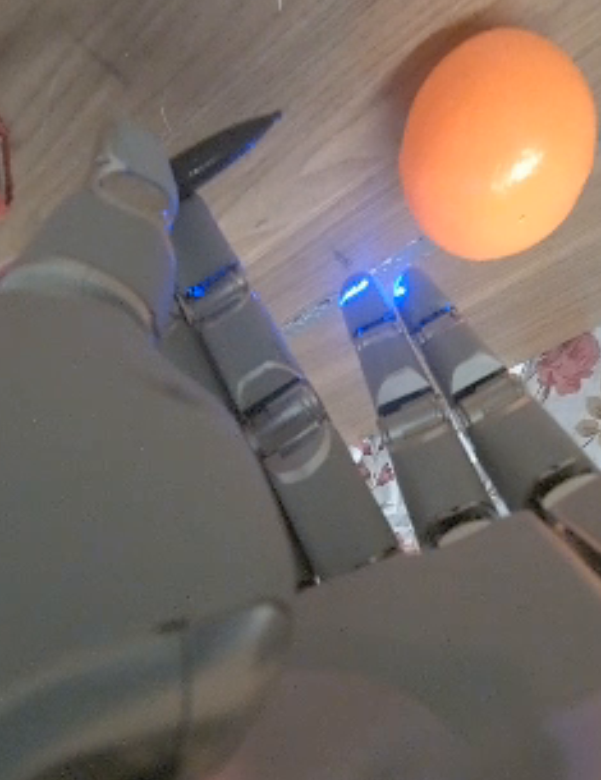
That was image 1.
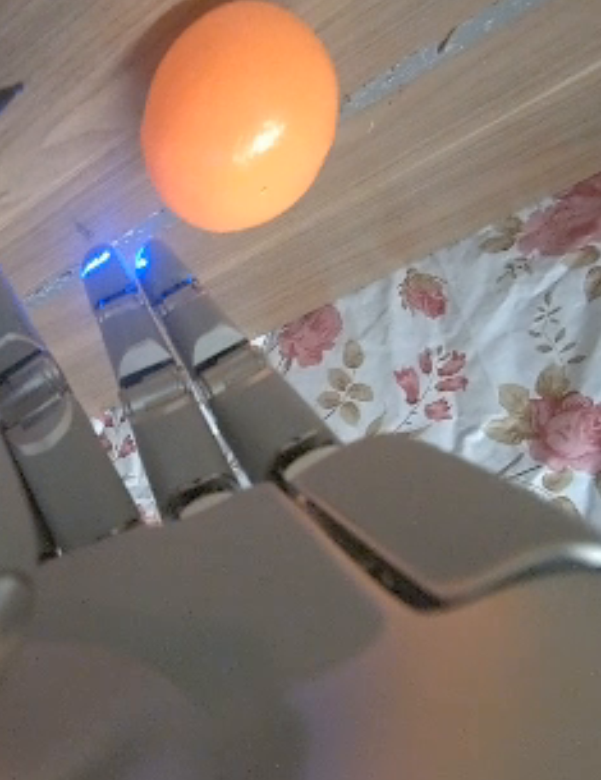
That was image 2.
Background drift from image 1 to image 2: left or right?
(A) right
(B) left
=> B
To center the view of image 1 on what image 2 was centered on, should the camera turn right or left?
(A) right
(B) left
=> A
